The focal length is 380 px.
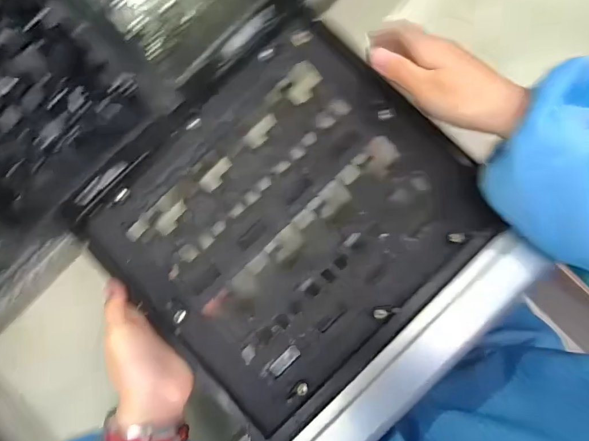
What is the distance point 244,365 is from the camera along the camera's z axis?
33.0 cm

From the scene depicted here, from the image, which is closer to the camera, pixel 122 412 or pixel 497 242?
pixel 122 412

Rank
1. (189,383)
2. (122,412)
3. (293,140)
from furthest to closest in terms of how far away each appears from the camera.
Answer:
(293,140), (189,383), (122,412)

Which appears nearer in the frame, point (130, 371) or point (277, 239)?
point (130, 371)

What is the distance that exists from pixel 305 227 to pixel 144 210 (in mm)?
149

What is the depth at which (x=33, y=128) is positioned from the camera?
31.6 centimetres

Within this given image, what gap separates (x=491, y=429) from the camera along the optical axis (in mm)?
273

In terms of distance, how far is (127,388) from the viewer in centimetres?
28.0

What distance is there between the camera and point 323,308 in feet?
1.08

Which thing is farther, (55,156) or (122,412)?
(55,156)

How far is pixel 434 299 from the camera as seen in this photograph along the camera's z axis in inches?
12.55

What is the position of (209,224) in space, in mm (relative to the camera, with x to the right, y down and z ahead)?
(-77, 4, 346)

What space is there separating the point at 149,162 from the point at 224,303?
14.5 centimetres

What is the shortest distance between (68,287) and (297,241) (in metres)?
0.33

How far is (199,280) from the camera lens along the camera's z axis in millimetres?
340

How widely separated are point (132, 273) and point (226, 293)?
8.5 cm

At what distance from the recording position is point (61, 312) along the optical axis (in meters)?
0.48

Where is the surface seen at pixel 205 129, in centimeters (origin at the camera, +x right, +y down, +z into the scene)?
(-8.1, -8.3, 34.6)

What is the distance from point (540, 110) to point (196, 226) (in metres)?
0.28

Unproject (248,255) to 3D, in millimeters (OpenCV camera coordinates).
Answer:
(-42, 32, 341)

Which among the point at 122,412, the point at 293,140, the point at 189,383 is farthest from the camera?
the point at 293,140

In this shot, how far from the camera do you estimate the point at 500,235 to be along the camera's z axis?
307 millimetres

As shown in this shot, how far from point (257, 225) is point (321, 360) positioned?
0.13 meters
